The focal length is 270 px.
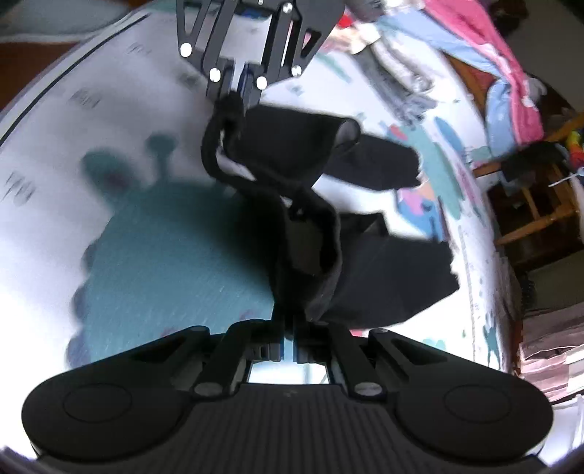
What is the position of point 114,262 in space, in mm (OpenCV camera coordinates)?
(-117, 11, 151)

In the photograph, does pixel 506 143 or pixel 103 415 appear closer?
pixel 103 415

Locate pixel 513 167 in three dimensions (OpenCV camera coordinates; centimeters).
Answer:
(97.8, -34.6, 85.6)

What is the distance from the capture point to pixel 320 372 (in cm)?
21.6

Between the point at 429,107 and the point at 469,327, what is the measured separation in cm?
47.1

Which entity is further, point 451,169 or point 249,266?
point 451,169

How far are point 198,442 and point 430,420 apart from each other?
1.86 inches

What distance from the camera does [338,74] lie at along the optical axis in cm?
47.9

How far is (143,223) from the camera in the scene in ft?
0.565

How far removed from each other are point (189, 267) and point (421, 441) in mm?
177

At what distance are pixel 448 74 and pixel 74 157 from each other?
3.426 ft

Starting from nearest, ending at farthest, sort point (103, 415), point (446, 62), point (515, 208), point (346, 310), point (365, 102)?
point (103, 415) → point (346, 310) → point (365, 102) → point (446, 62) → point (515, 208)

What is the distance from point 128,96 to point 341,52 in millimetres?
529

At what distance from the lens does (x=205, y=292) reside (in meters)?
0.184

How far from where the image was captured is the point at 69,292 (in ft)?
0.409

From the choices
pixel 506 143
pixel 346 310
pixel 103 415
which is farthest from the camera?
pixel 506 143

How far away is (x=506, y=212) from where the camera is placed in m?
1.114

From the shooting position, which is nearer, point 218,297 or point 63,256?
point 63,256

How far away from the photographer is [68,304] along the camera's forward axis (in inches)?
4.80

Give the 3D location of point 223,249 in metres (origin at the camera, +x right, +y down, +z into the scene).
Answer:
(-0.053, 0.003, 0.204)

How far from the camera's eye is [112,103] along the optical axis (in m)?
0.184

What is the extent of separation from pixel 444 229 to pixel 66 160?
621mm

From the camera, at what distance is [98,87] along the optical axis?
176 millimetres
